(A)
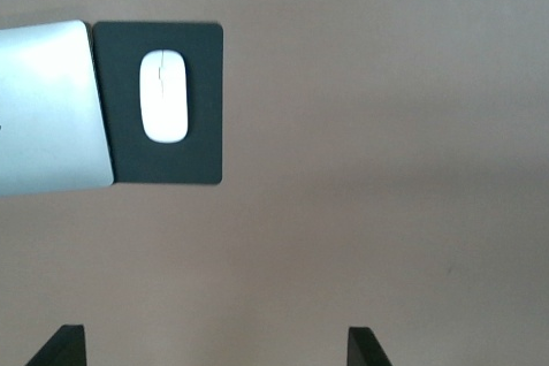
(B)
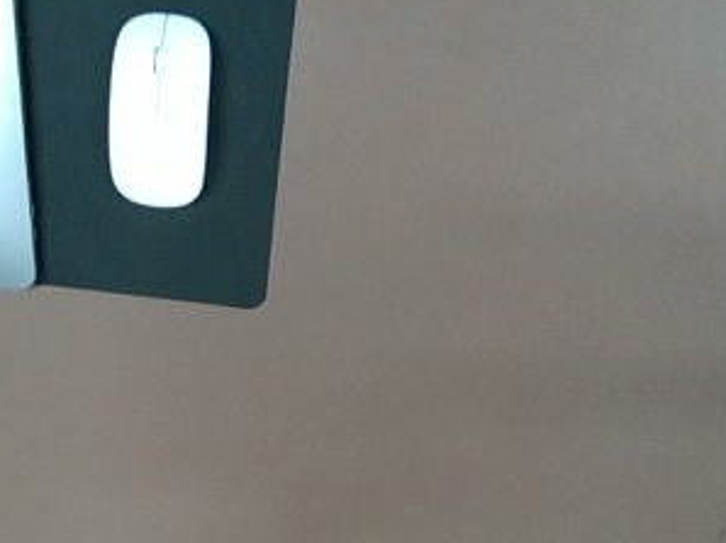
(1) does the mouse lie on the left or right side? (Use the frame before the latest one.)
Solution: left
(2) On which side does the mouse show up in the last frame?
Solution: left
